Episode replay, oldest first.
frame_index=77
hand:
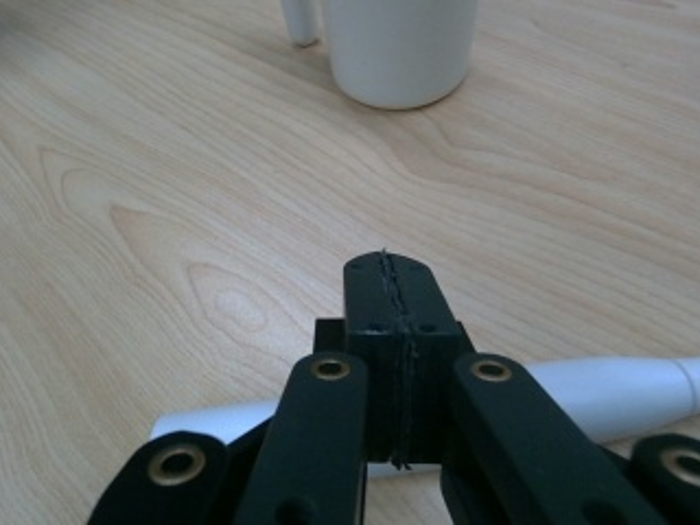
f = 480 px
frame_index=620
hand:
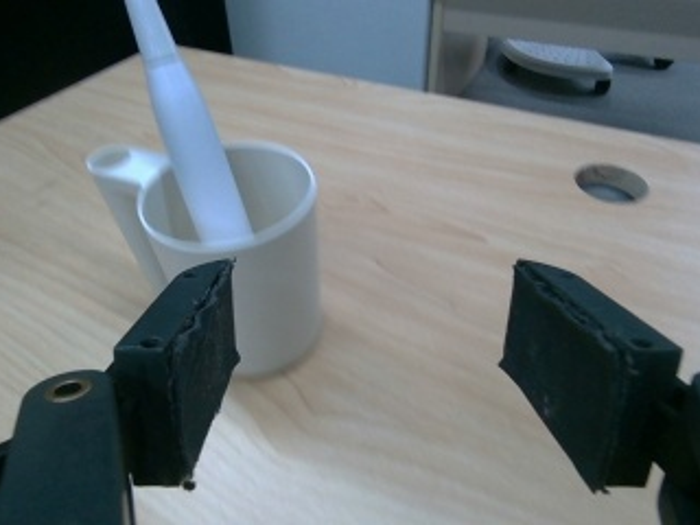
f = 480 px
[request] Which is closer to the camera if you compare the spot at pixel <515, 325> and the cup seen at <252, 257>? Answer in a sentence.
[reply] In this photo, of the spot at pixel <515, 325> and the cup seen at <252, 257>, the one closer to the camera is the spot at pixel <515, 325>.
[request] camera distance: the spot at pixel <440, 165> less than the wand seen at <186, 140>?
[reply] No.
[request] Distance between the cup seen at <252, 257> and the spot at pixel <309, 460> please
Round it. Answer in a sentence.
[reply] A straight line from the cup seen at <252, 257> to the spot at pixel <309, 460> would be 10cm long.
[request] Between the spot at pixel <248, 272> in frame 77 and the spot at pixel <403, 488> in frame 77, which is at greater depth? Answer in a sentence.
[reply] In terms of distance to the camera, between the spot at pixel <248, 272> in frame 77 and the spot at pixel <403, 488> in frame 77 the larger belongs to the spot at pixel <248, 272> in frame 77.
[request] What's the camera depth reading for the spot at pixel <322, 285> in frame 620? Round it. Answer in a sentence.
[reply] Measured from the camera, the spot at pixel <322, 285> in frame 620 is 29cm away.
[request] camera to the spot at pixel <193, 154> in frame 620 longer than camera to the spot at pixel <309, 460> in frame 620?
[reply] No.
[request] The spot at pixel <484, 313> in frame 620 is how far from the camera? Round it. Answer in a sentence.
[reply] The camera sees the spot at pixel <484, 313> in frame 620 at a depth of 27cm.
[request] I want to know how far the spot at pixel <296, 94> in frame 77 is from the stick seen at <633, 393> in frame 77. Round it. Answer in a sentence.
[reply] The Euclidean distance from the spot at pixel <296, 94> in frame 77 to the stick seen at <633, 393> in frame 77 measures 20cm.
